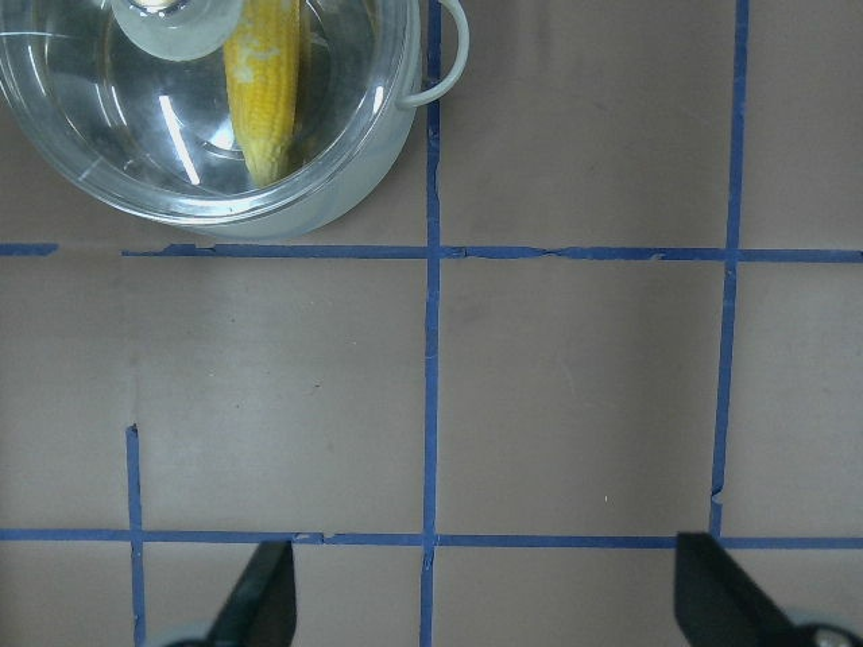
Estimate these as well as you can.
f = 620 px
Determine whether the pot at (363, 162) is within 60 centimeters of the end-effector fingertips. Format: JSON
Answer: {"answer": true}
